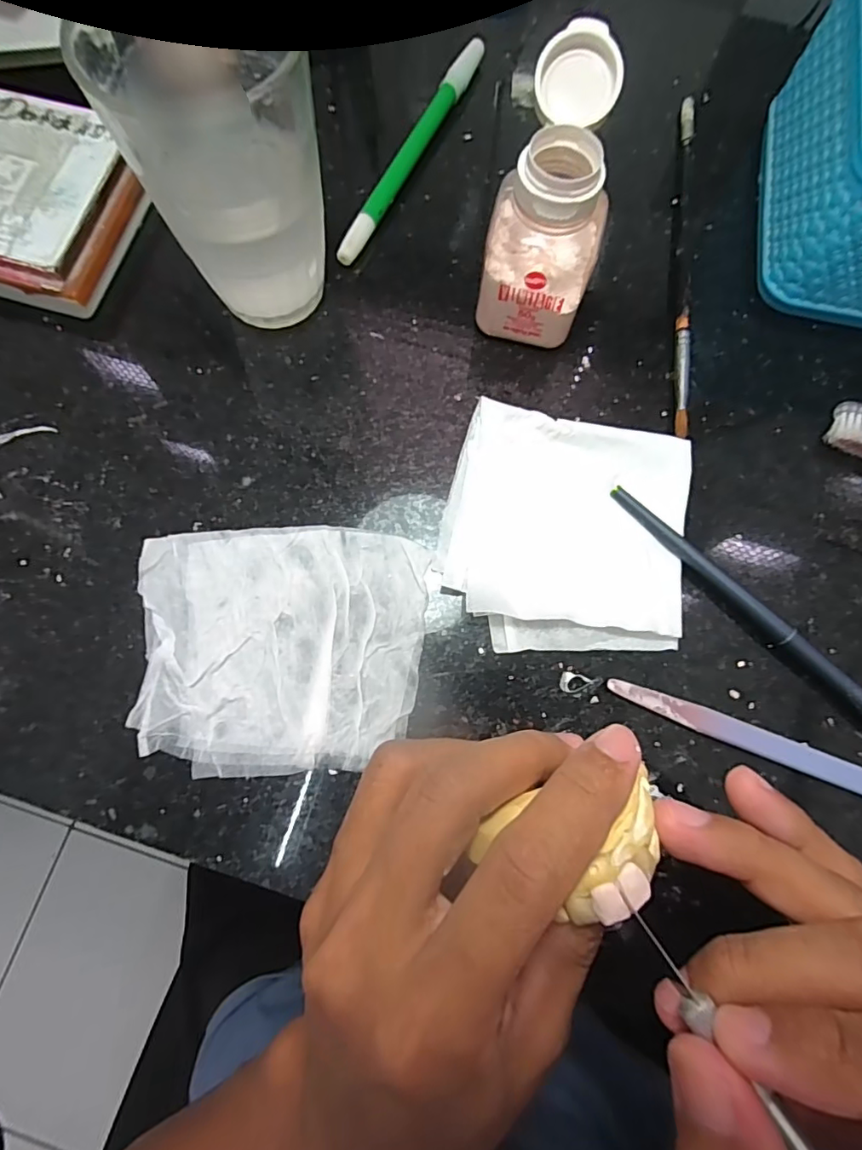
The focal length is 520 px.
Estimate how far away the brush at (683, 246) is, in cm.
24.1
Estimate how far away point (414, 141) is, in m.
0.245
